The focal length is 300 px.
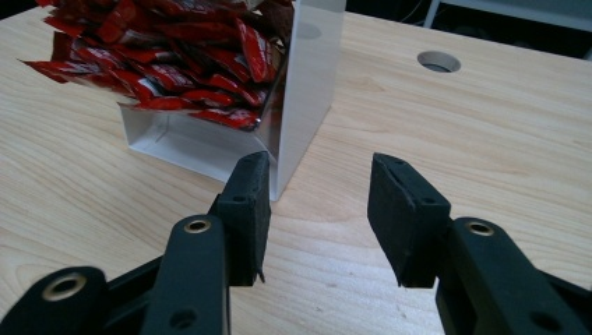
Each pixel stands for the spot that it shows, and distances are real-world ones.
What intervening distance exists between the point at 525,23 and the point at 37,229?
87.64 inches

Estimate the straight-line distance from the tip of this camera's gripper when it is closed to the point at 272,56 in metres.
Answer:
0.083

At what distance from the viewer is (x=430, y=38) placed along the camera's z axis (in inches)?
15.50

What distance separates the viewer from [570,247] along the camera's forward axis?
19.9 centimetres

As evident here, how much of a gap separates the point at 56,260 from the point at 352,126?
238mm

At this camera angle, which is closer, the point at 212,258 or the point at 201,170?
the point at 212,258

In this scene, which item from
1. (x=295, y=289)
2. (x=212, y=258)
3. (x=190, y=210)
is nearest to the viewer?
(x=212, y=258)

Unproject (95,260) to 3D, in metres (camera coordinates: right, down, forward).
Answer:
(-0.124, 0.058, 0.187)

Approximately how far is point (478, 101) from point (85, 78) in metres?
0.327

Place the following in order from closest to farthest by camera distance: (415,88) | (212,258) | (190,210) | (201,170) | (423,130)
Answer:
(212,258), (190,210), (201,170), (423,130), (415,88)

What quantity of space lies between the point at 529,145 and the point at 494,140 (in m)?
0.029

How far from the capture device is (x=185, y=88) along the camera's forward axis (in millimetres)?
153

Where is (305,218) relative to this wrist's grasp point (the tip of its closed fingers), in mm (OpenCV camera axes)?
(-2, 29, 97)

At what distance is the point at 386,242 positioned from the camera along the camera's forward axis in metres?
0.090

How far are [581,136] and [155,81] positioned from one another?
0.350m

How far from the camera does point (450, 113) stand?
0.289 meters

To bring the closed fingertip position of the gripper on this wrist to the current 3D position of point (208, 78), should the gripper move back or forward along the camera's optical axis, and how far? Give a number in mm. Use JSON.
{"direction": "forward", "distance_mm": 39}

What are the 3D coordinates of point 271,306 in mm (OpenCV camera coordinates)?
(-13, 79, 171)

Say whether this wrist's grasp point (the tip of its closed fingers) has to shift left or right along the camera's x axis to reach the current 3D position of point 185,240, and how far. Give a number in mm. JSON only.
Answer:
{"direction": "left", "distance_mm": 33}

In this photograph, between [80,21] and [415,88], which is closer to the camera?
[80,21]

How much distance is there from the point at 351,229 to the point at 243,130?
10.3 centimetres

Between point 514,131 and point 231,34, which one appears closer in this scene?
point 231,34

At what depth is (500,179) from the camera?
23.6cm

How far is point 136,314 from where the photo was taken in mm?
60

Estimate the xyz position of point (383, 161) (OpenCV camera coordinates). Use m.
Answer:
(0.028, -0.002, 0.095)

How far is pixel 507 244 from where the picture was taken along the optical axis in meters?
0.064

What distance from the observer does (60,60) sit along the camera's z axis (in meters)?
0.169
